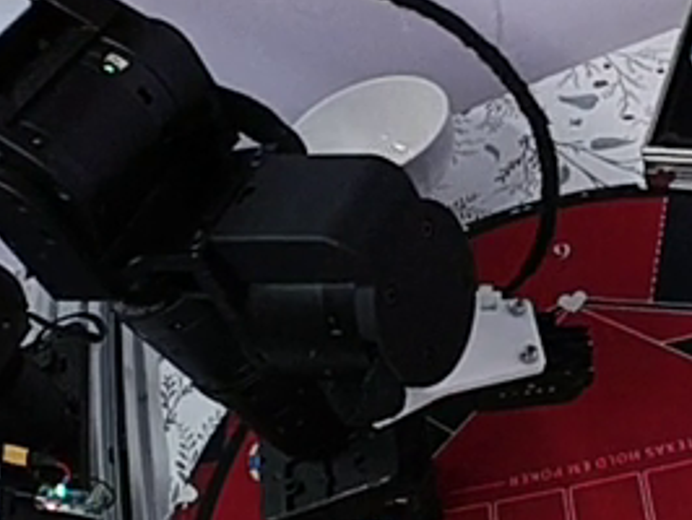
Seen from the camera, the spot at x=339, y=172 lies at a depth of 0.251m.
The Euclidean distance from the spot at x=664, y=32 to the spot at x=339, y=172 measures 0.508m.
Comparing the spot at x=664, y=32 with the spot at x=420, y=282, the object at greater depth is the spot at x=664, y=32.
